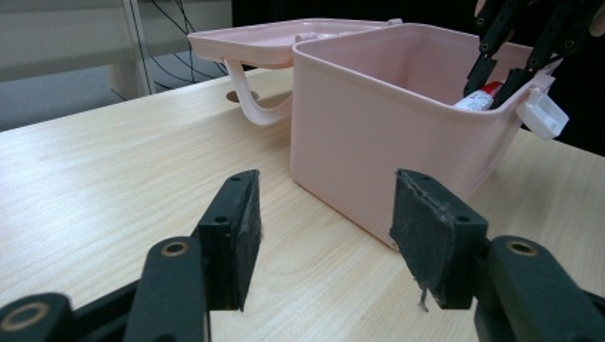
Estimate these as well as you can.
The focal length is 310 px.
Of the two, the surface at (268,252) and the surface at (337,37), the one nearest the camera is the surface at (268,252).
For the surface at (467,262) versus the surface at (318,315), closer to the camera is the surface at (467,262).
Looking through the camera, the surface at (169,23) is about 145.2 centimeters away.
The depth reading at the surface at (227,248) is 7.2 centimeters.
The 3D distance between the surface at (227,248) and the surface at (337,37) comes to 25.4 centimeters.
